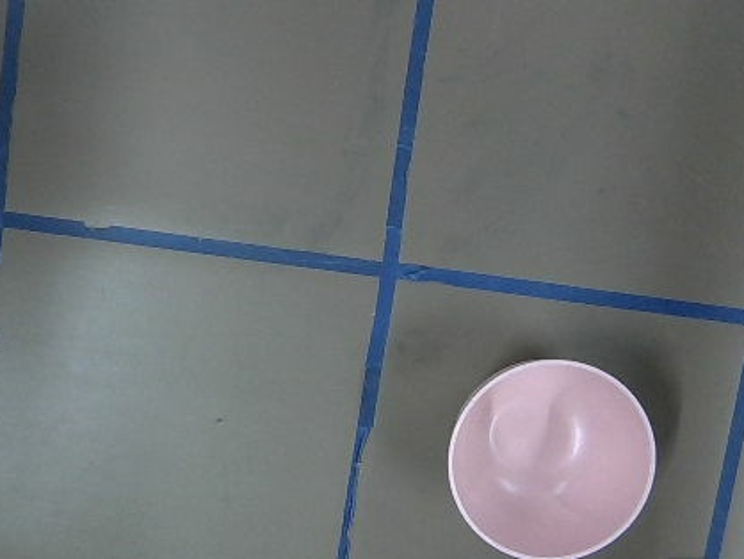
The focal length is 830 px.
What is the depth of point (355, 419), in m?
0.527
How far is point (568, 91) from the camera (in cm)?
50.0
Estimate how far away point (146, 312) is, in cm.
51.6
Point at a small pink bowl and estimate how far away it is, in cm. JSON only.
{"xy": [550, 467], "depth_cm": 52.7}
